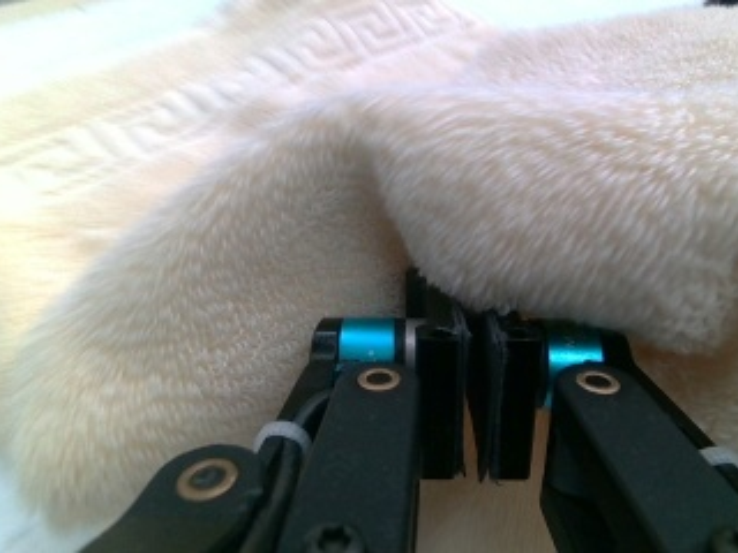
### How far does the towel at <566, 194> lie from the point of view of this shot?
Somewhere near 8.0 centimetres.

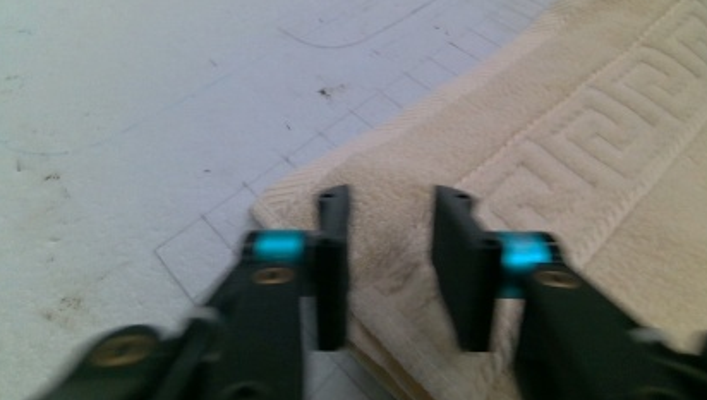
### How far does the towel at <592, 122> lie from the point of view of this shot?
Somewhere near 17.6 centimetres.

